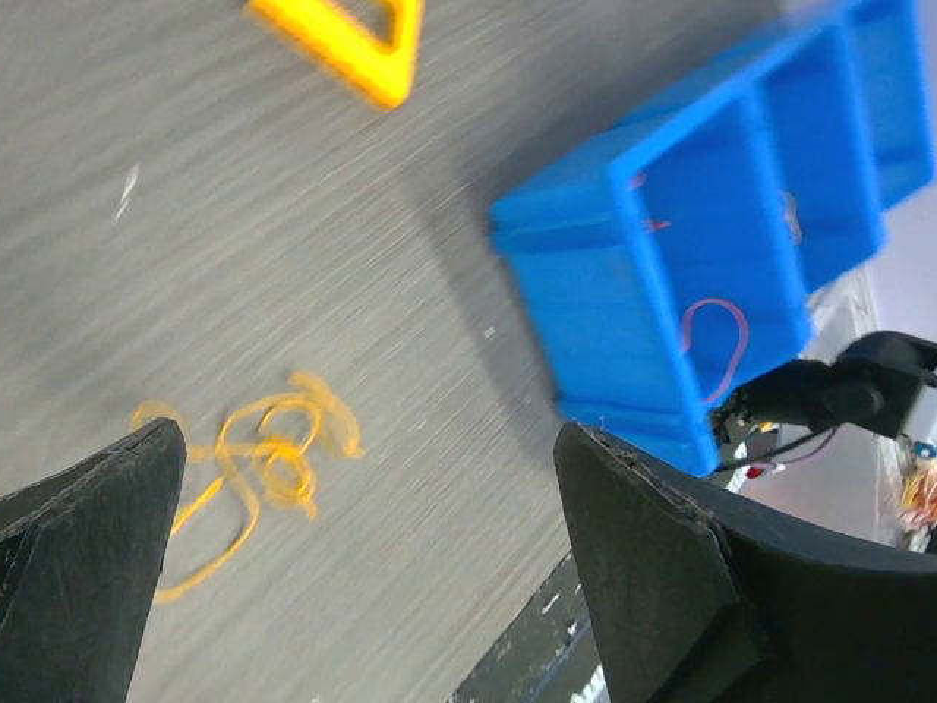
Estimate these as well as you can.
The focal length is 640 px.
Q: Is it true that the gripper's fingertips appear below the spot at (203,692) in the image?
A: No.
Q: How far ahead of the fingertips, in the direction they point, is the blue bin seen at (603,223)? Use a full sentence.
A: Ignoring sideways offset, the blue bin seen at (603,223) is ahead of the fingertips along the approach axis by 19.4cm.
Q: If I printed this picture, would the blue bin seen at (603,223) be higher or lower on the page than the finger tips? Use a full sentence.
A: The blue bin seen at (603,223) is higher in the picture.
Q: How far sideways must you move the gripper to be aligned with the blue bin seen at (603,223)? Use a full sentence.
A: I need to move sideways to line up with the blue bin seen at (603,223), and the move is 12.0cm right.
